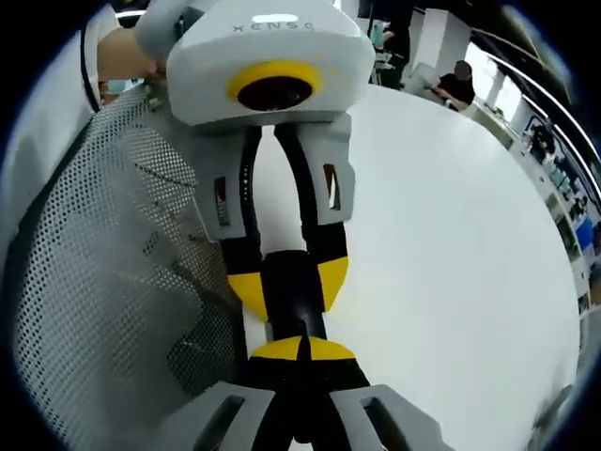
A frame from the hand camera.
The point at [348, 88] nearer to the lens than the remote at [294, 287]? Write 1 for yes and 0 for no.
1

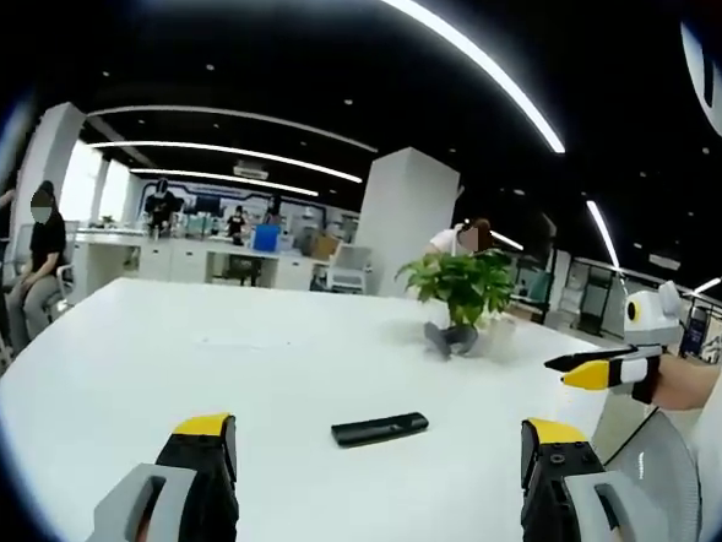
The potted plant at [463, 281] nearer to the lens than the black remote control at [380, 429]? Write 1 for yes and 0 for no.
0

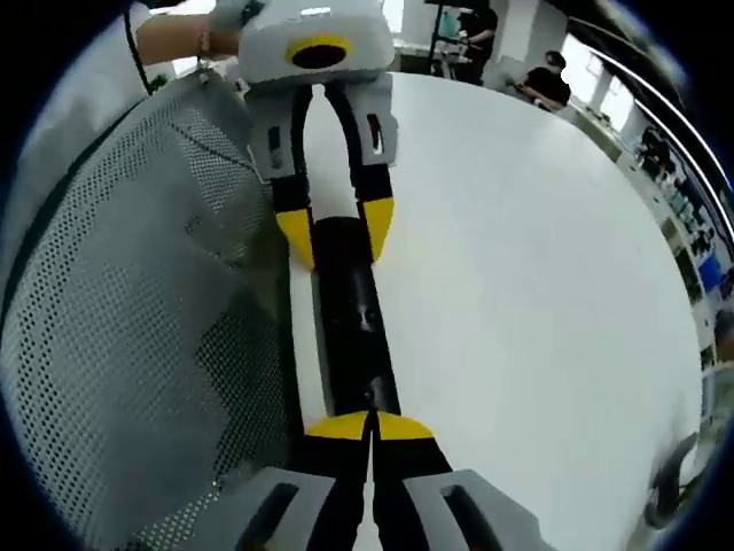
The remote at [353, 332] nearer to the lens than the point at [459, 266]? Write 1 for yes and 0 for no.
1

